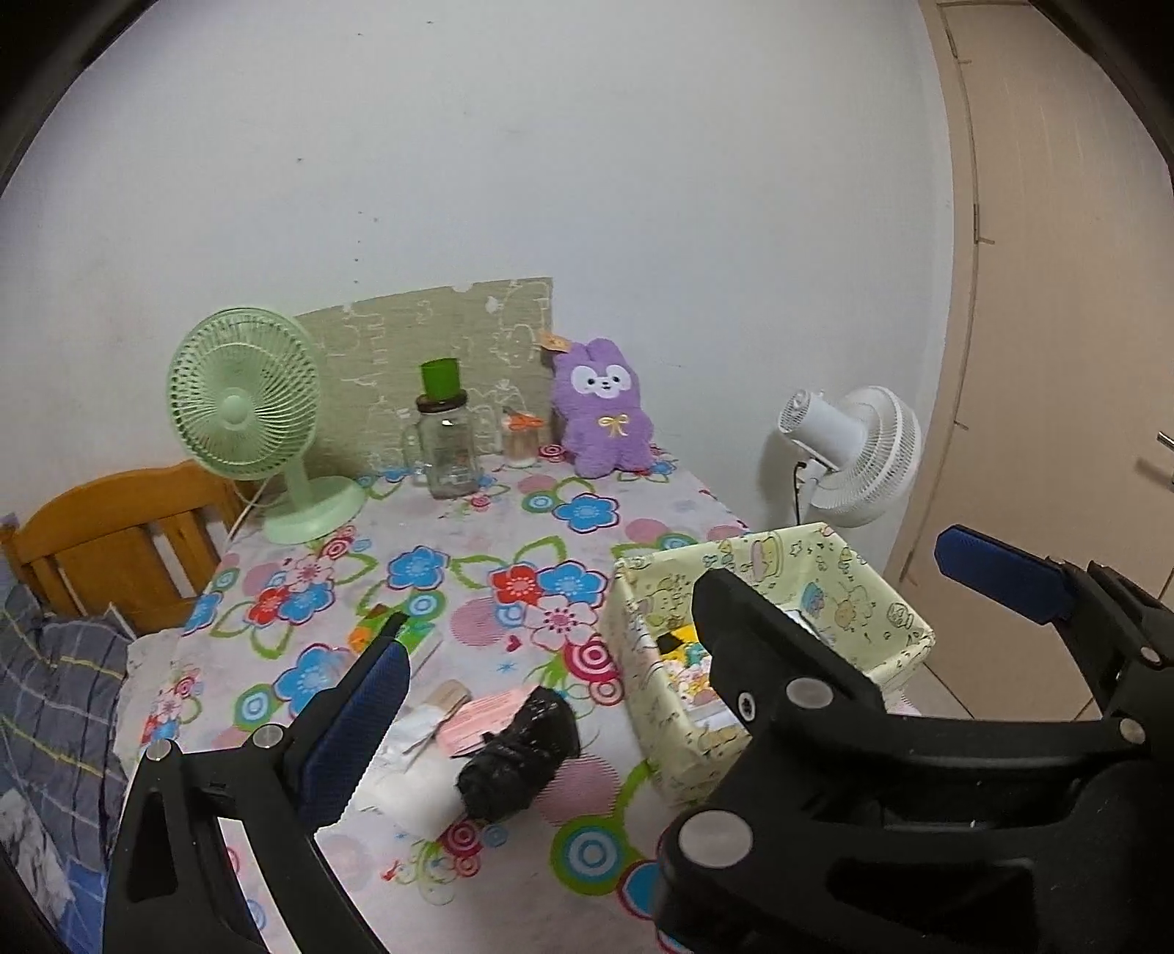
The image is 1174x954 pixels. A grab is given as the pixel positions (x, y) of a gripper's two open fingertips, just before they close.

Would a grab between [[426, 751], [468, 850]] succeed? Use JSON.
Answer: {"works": false, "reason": "slips"}

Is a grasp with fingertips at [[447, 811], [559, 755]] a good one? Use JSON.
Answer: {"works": false, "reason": "slips"}

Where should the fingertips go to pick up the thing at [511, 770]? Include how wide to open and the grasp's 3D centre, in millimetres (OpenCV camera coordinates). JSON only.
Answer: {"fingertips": [[482, 740], [558, 789]], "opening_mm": 65, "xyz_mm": [-49, 168, 266]}

